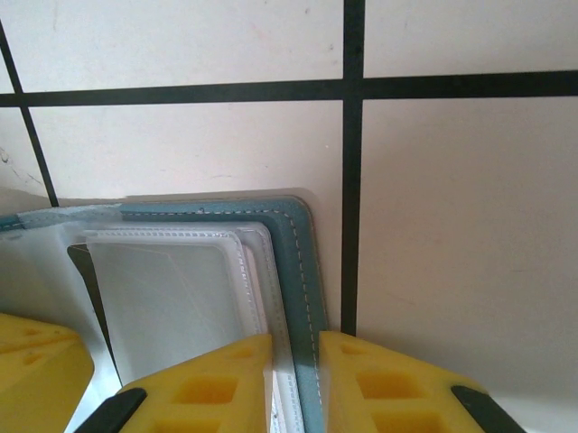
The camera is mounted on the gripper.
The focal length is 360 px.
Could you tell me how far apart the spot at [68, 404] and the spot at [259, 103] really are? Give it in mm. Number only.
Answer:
110
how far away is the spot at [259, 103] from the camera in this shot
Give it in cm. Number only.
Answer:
7.7
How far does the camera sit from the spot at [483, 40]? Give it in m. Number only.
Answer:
0.058
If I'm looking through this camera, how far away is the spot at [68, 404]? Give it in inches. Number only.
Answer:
4.4
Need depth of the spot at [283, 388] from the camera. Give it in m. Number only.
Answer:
0.104
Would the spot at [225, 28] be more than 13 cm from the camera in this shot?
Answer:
No.
